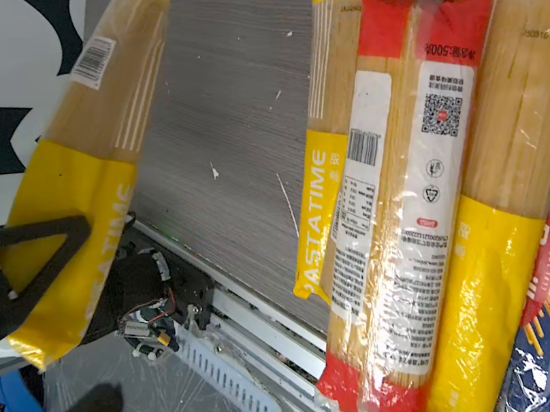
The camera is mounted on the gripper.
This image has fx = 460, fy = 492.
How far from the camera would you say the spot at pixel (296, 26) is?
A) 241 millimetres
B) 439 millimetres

B)

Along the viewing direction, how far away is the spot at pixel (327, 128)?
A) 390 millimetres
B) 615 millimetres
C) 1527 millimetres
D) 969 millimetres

A)

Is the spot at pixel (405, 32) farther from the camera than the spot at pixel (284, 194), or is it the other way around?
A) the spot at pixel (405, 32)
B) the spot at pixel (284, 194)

B)

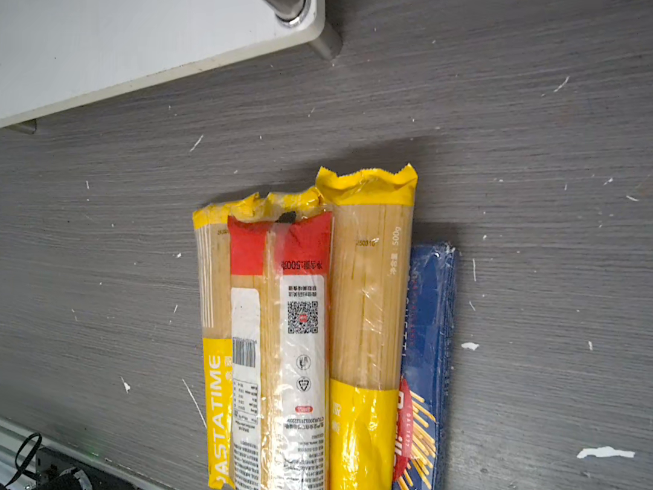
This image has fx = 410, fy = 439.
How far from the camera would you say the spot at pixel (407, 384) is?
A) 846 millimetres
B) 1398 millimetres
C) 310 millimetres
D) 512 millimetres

C)

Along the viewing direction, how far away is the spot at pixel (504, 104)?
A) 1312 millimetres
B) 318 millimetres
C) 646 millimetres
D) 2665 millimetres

B)

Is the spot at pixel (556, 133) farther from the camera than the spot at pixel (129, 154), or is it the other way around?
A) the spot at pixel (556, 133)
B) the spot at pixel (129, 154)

B)

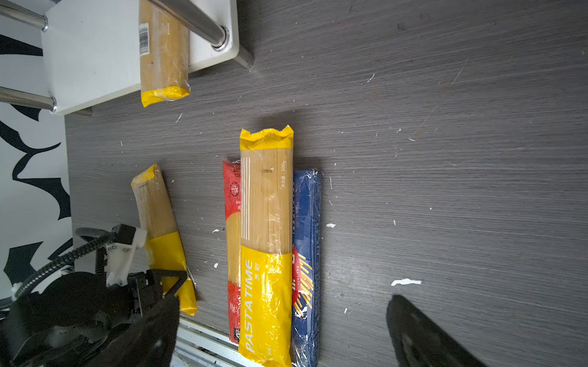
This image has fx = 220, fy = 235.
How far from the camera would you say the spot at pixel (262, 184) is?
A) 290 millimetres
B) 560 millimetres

A)

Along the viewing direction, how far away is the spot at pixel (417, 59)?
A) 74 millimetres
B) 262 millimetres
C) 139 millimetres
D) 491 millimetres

B)

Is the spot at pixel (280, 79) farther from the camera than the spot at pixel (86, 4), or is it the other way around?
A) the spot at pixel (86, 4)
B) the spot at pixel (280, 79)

A)

